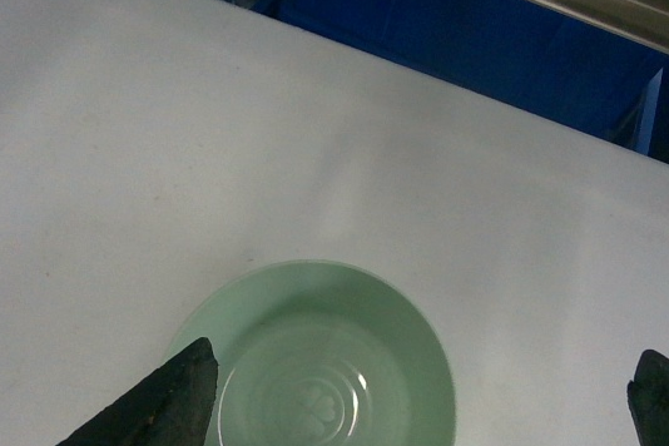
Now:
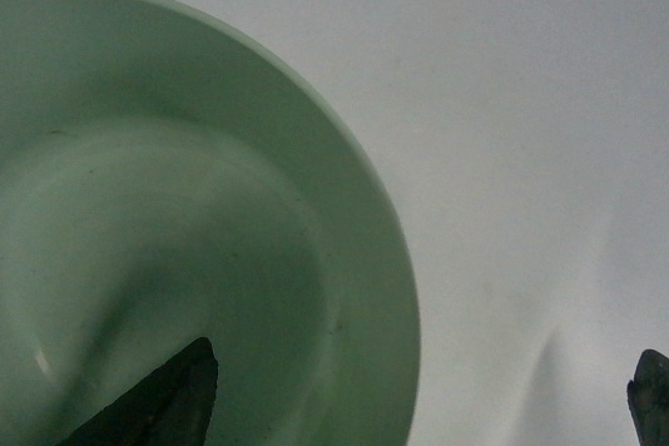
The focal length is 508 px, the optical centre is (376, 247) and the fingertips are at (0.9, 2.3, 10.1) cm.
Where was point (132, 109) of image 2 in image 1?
[302, 308]
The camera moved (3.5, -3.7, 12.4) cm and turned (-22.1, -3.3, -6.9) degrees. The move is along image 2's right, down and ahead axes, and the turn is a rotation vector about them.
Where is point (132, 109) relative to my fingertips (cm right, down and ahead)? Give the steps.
Match in image 1: (302, 308)
Lens distortion: small
With the camera's turn undone = (302, 308) rotated by (22.1, 3.3, 6.9) degrees = (335, 101)
Parallax in x = 335 - 132 = 203 px
Pixels from centre = 335 - 376 = -41 px
Depth = (focal length * move right - pixels from centre * move ahead) / parallax = (508 * 3.5 - (-41) * 12.4) / 203 = (1778 - (-508.4)) / 203 = 2286.4 / 203 = 11.3 cm
Right of the camera = (x - centre x) * depth / focal length = (132 - 376) * 11.3 / 508 = -5.4 cm
Down from the camera = (y - centre y) * depth / focal length = (109 - 247) * 11.3 / 508 = -3.1 cm
From the fingertips = (right, down, depth) - fingertips = (-5.4, -3.1, 11.3) - (0.9, 2.3, 10.1) = (-6.3, -5.4, 1.2) cm
Between the fingers? no
